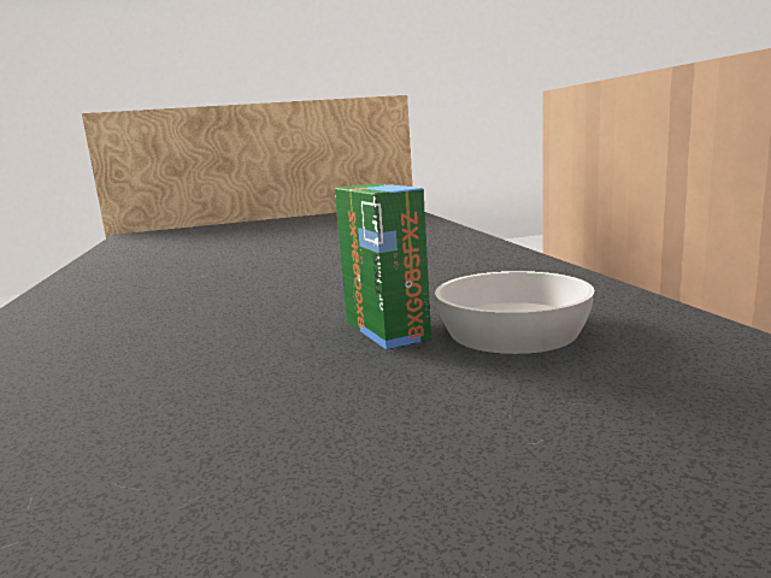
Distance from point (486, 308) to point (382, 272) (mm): 97 millimetres
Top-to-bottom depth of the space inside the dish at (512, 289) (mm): 21 millimetres
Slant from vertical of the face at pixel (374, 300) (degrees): 0 deg
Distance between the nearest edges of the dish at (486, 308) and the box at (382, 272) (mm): 5 millimetres
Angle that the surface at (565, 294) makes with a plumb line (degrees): 16 deg
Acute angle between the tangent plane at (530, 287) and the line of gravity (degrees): 15 deg
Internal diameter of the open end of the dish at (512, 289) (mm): 95 millimetres
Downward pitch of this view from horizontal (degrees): 15 deg
